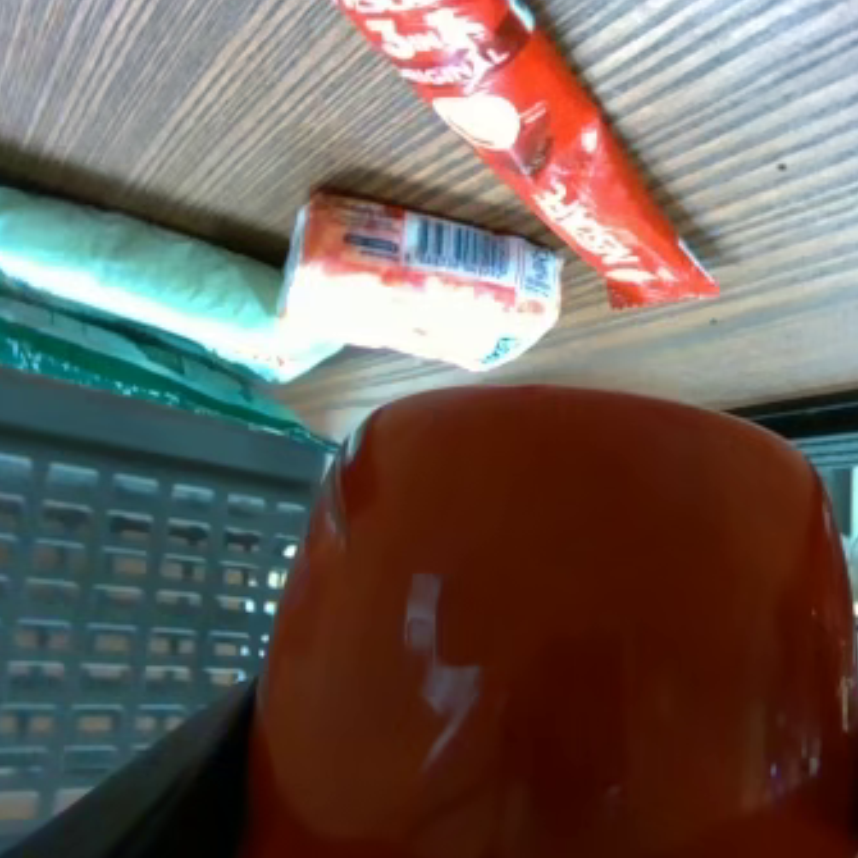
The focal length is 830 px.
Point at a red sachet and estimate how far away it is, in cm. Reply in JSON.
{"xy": [434, 8], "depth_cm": 13.6}
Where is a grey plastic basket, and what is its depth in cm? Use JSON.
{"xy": [19, 534], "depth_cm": 46.9}
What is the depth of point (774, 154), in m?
0.18
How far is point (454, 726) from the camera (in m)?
0.07
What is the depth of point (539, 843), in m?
0.06
